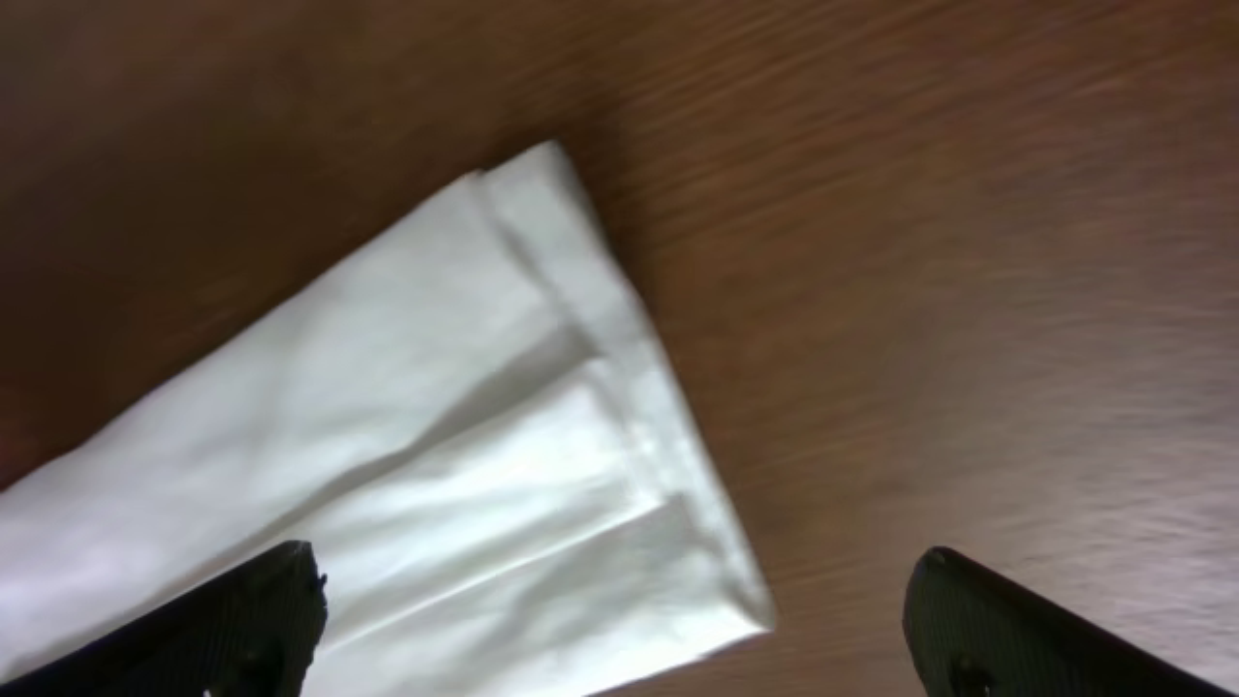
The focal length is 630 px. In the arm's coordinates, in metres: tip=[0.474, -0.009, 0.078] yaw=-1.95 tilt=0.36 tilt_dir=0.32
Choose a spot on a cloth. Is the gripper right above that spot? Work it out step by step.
Cloth: at (436, 424)
Going straight down, the gripper lands at: (685, 424)
Offset right in the image ≈ -0.078 m
Offset up in the image ≈ -0.006 m
Image right, in the arm's axes = (cos(yaw), sin(yaw)) = (cos(-1.95), sin(-1.95)) = (-0.370, -0.929)
Image up, in the arm's axes = (-sin(yaw), cos(yaw)) = (0.929, -0.370)
Move = offset right × image right + offset up × image up = -0.078 × (-0.370, -0.929) + (-0.006) × (0.929, -0.370) = (0.023, 0.075) m
Goal = tip + move = (0.474, -0.009) + (0.023, 0.075) = (0.497, 0.066) m
Length of the move = √(0.023² + 0.075²) = 0.078 m
Lined up (within 0.02 m)? 0.078 ≥ 0.02, so no
